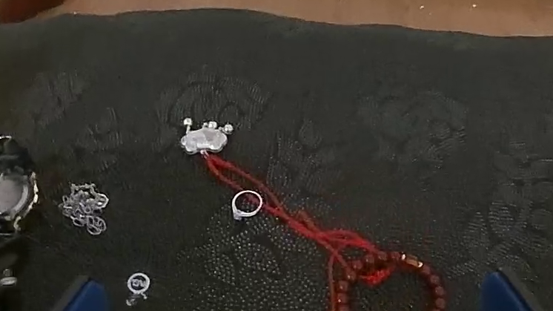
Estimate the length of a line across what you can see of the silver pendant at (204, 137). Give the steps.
Actual span ≈ 3.3 cm
Edge pixels: (183, 135), (227, 140)
Span in pixels = √((227 - 183)² + (140 - 135)²) = 44 px
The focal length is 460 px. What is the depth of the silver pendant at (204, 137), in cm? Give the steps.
Depth = focal length × actual span / span in pixels = 460 × 3.3 / 44 = 34.5 cm
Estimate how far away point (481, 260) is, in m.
0.260
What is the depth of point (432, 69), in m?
0.388
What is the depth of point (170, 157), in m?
0.317
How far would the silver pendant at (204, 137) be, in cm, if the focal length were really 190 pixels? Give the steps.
Depth = focal length × actual span / span in pixels = 190 × 3.3 / 44 = 14.2 cm
